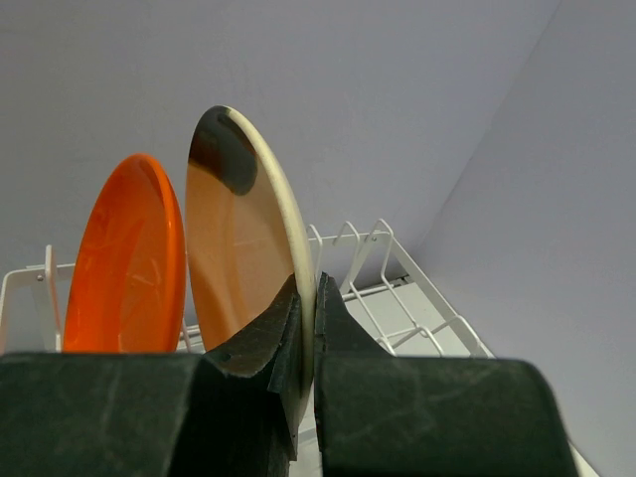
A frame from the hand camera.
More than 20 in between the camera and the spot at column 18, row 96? no
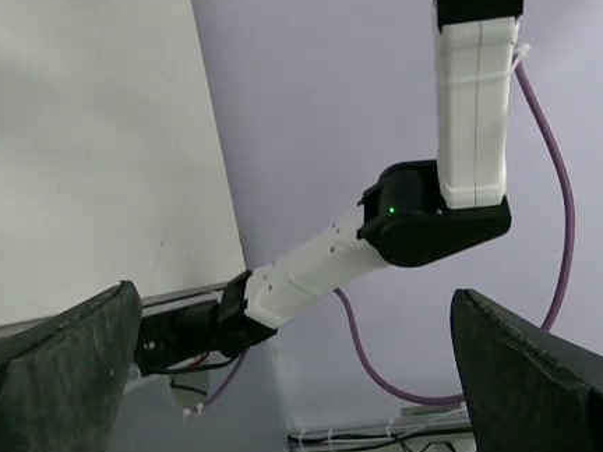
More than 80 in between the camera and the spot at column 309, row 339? no
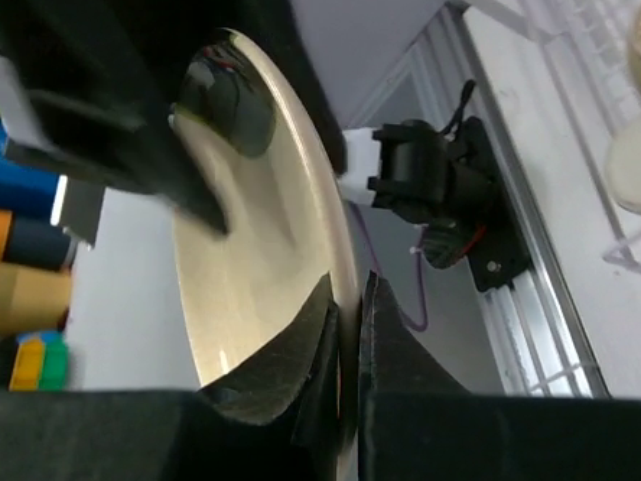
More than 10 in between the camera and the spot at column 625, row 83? yes
